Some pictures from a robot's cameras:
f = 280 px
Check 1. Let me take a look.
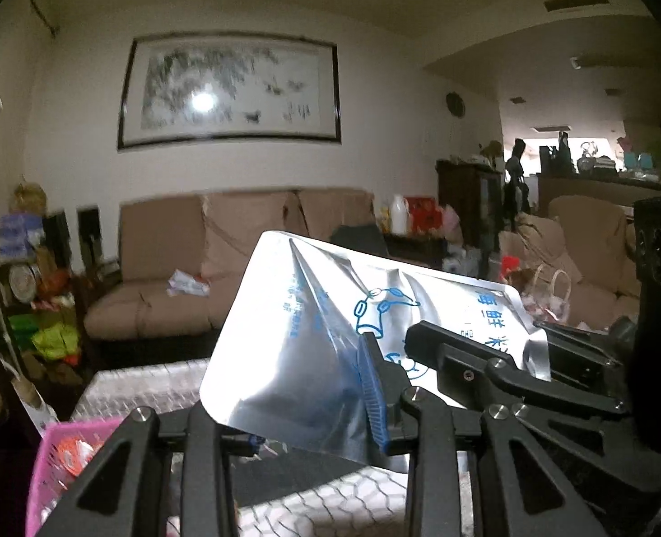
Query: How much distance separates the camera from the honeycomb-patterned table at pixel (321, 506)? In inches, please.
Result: Approx. 10.9 in
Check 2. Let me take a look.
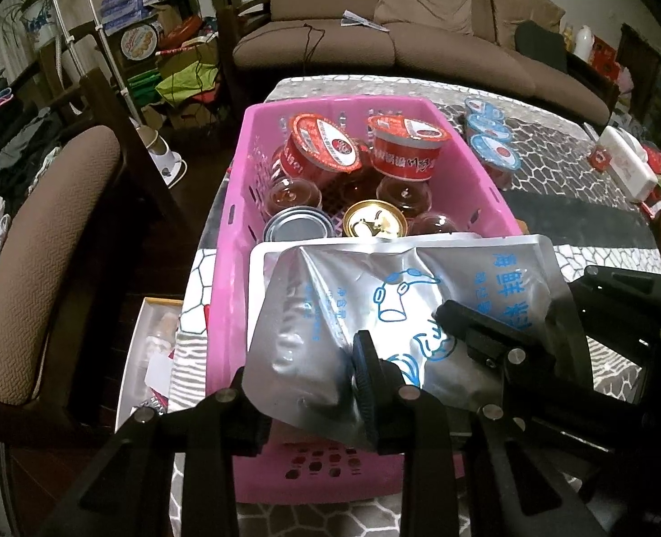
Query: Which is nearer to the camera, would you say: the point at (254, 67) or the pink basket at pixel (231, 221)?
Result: The pink basket at pixel (231, 221)
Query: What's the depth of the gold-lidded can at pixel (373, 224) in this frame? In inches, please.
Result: Approx. 7.8 in
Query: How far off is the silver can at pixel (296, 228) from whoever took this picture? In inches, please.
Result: Approx. 7.5 in
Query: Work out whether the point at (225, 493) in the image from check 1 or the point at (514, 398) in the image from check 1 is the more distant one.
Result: The point at (514, 398) in the image from check 1
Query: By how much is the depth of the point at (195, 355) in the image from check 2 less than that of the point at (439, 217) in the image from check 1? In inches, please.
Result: 86.1 in
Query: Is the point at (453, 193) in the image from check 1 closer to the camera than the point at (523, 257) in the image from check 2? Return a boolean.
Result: False
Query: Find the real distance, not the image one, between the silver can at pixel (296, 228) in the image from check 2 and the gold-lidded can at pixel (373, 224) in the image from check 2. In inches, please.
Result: Approx. 2.2 in
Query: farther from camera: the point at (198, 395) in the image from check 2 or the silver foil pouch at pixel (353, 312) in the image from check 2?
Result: The point at (198, 395) in the image from check 2
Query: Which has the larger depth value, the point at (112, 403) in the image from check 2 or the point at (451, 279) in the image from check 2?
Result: The point at (112, 403) in the image from check 2
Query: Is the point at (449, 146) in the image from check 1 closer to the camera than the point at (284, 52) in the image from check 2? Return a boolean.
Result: False
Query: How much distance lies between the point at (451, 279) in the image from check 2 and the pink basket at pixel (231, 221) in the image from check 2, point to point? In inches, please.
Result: Approx. 5.1 in
